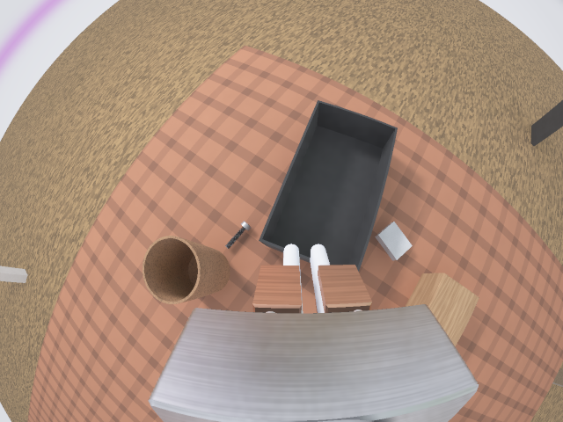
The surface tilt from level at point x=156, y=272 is 90 degrees.
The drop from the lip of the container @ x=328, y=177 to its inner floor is 46 mm.
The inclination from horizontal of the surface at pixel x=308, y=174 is 0 degrees.
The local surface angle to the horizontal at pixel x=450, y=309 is 0 degrees.
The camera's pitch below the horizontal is 76 degrees.
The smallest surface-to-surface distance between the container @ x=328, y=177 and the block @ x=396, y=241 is 16 mm.
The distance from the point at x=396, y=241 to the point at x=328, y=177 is 103 mm.
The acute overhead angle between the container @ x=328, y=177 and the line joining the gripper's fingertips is 69 degrees.
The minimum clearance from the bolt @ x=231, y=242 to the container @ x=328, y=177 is 21 mm.
